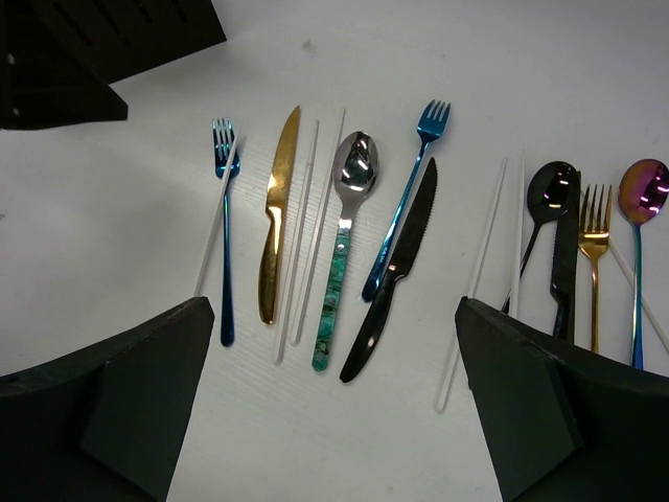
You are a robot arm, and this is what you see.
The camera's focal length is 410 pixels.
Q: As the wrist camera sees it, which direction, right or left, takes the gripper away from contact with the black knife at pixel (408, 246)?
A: Left
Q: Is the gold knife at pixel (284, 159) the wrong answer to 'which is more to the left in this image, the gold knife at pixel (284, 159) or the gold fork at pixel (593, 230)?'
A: No
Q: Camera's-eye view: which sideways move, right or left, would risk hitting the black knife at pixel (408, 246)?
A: Right
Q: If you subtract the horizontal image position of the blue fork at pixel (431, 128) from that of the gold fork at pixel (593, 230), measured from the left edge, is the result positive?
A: Yes
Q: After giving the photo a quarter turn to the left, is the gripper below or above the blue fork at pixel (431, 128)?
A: Below
